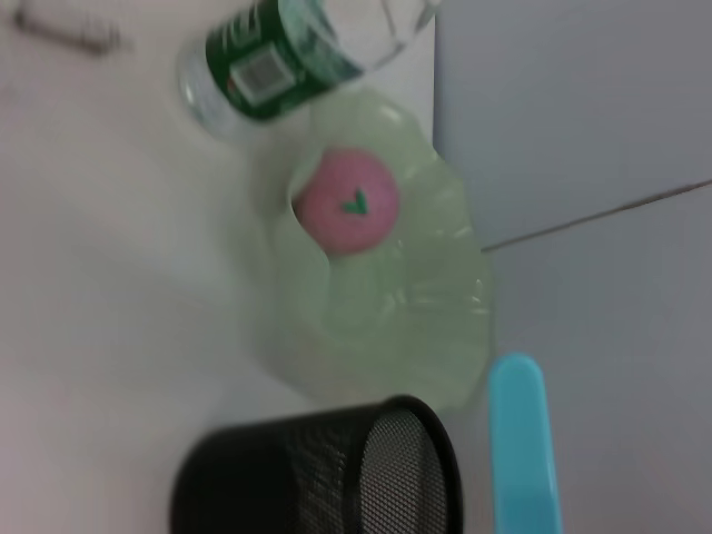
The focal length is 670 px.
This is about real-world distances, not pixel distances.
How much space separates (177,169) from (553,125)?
0.337m

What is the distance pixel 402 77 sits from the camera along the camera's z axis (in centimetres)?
60.7

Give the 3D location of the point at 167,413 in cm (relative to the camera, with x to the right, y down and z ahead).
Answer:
(-9.0, 6.6, 31.0)

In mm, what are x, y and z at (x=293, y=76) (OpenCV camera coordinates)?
(-35, -96, 336)

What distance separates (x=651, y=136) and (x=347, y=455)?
0.371m

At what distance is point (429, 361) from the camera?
456 mm

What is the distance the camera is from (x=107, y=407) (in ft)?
0.939

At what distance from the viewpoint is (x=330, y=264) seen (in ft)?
1.446

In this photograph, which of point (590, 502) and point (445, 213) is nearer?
point (590, 502)

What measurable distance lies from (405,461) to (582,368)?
19.3 centimetres

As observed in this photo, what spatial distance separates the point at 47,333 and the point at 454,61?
1.682 ft

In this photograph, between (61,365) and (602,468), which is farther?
(602,468)

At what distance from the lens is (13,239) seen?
0.272 m

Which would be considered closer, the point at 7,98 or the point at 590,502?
the point at 7,98

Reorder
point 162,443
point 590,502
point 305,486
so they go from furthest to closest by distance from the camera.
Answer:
1. point 590,502
2. point 162,443
3. point 305,486

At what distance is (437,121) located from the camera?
65.1 centimetres

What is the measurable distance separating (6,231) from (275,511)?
15.4cm

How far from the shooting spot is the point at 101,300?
29.7 cm

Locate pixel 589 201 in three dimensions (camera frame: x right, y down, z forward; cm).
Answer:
(17.0, -5.0, 51.0)

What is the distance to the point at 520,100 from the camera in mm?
597

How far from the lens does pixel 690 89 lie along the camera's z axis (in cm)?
50.1

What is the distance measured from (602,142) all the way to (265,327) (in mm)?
311

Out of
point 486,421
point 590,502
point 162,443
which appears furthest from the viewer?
point 486,421
